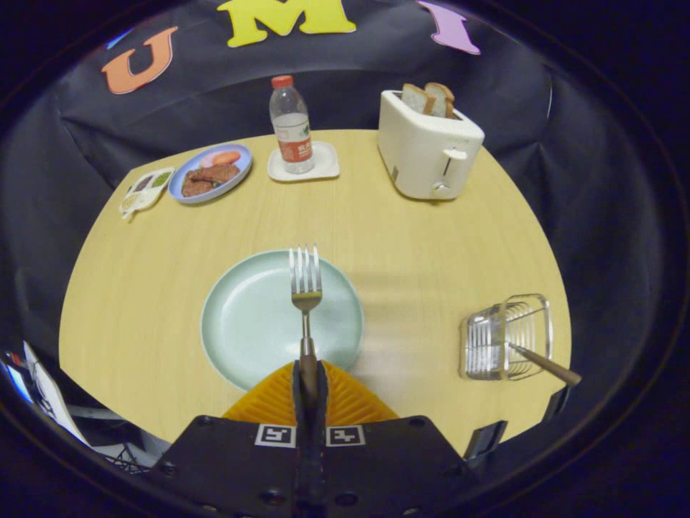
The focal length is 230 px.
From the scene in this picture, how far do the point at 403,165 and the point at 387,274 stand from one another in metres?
0.20

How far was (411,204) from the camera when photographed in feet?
1.28

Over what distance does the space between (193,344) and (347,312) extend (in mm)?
218

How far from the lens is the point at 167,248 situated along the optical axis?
32.4cm

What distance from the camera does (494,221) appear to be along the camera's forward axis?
37.7cm

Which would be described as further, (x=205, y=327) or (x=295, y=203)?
(x=295, y=203)

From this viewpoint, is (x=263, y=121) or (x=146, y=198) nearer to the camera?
(x=146, y=198)

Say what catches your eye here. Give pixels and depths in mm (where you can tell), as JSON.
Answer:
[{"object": "pale green plate", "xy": [249, 324], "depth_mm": 264}, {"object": "water bottle", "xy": [292, 123]}, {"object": "metal fork", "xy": [306, 288]}, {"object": "wire cutlery holder", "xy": [506, 336]}, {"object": "white toaster", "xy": [428, 147], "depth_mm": 275}, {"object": "wooden-handled utensil", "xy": [545, 366]}]

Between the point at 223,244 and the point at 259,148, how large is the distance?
324 mm

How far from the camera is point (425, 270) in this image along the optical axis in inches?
12.69

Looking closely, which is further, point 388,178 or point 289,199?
point 388,178

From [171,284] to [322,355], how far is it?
266mm

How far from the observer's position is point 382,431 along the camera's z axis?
0.06m

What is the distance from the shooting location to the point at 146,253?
0.32 meters

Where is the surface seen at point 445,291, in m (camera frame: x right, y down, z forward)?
(0.144, 0.051, 0.306)

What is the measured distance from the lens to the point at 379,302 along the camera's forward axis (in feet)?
0.96

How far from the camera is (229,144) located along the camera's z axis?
1.437 ft

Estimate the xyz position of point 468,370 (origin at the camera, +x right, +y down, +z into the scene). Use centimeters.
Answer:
(15.4, 14.8, 21.4)
